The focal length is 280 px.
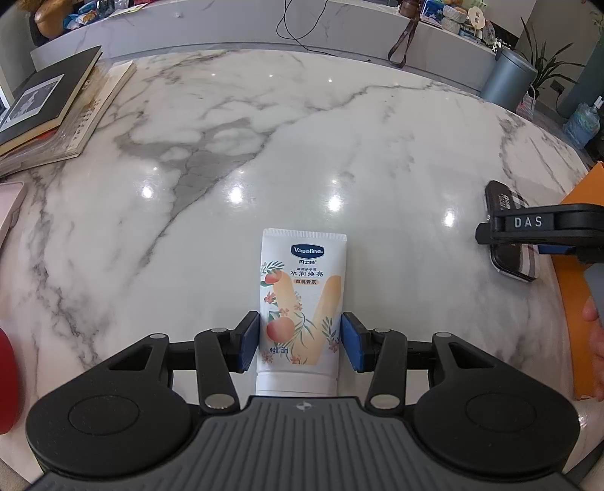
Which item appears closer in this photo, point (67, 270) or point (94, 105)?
point (67, 270)

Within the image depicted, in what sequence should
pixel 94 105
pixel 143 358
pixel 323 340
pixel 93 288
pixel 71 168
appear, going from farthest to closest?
pixel 94 105 → pixel 71 168 → pixel 93 288 → pixel 323 340 → pixel 143 358

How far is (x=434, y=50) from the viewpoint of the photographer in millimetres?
1169

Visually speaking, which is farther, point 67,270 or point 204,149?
point 204,149

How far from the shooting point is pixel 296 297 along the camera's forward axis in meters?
0.143

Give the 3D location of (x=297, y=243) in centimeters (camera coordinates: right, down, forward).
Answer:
(-0.4, -0.5, 15.1)

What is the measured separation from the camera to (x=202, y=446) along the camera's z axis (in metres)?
0.044

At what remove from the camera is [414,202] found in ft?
0.757

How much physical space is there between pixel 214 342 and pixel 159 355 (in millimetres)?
21

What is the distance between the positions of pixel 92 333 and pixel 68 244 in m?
0.085

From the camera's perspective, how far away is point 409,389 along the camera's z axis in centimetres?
15.5

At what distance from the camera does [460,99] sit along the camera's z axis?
0.358 meters

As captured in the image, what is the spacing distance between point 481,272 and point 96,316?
30.1cm

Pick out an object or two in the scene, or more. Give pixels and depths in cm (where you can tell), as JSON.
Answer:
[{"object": "pink box", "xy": [10, 208]}, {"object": "grey bin", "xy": [508, 76], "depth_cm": 103.2}, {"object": "white Vaseline hand-cream tube", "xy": [301, 302], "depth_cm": 14.3}, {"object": "marble table", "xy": [264, 151], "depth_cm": 23.9}]

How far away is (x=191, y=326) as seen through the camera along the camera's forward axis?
0.534 feet

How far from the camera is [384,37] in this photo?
1158 mm

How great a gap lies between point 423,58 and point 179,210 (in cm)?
168.4

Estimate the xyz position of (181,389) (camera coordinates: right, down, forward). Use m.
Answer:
(-0.073, 0.081, 0.142)
